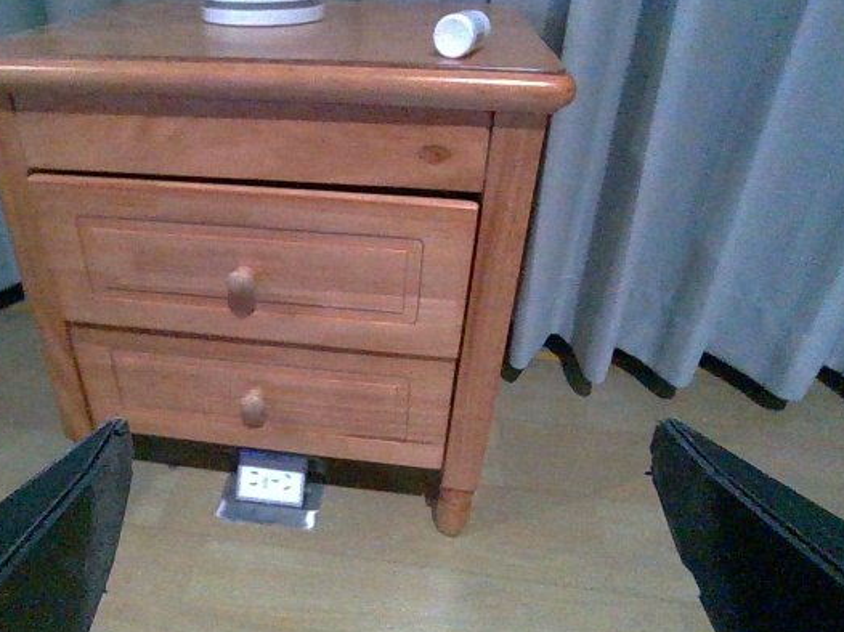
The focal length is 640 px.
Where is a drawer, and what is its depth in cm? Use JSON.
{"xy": [361, 271], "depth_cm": 54.0}
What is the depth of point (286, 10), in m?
0.627
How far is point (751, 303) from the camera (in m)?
0.879
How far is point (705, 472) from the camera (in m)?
0.087
